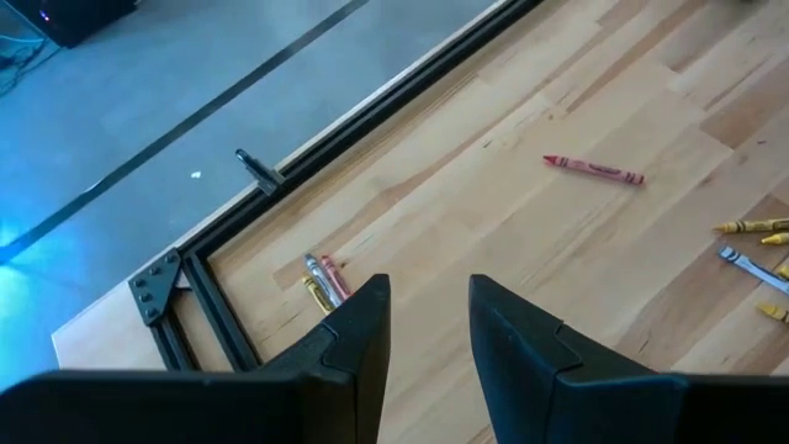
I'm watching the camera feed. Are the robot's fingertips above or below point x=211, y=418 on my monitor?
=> In the picture, the robot's fingertips are above point x=211, y=418.
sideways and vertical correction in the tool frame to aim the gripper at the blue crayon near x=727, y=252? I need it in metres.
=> Aligning the claw with the blue crayon near x=727, y=252 in the gripper's frame takes 0.267 m to the right and 0.079 m down.
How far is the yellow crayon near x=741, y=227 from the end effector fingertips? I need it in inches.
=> I'd put it at 14.3 in.
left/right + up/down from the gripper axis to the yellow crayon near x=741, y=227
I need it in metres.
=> It's 0.283 m to the right and 0.061 m down in the gripper's frame.
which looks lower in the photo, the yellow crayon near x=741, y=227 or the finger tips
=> In the photo, the finger tips appear lower than the yellow crayon near x=741, y=227.
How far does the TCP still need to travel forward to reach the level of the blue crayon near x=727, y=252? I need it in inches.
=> 8.2 in.
